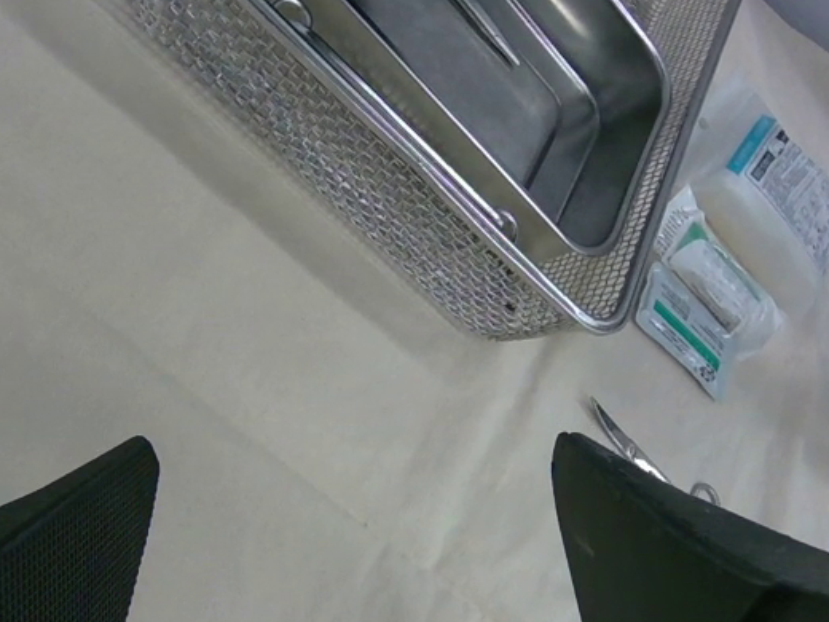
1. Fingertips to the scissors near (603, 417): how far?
~10.7 in
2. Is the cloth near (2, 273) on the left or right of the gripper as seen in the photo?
left
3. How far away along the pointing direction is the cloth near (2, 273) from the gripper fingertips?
~3.7 in
